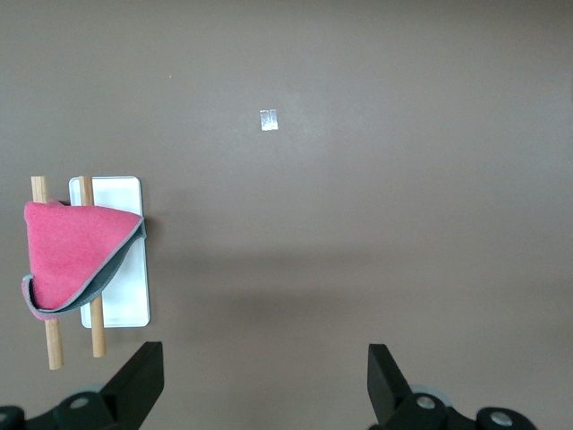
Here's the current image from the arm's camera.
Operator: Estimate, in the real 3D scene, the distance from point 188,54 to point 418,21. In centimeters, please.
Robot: 35.5 centimetres
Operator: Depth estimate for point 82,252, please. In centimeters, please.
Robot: 43.1 centimetres
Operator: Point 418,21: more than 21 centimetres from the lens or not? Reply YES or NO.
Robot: YES
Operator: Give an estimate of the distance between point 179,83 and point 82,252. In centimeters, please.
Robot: 28.1 centimetres
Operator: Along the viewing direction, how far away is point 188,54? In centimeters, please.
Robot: 52.2 centimetres
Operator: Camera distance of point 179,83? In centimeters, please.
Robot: 52.7 centimetres
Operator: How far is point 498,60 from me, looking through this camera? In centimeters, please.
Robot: 53.8 centimetres
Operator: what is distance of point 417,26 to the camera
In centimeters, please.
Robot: 52.9 centimetres
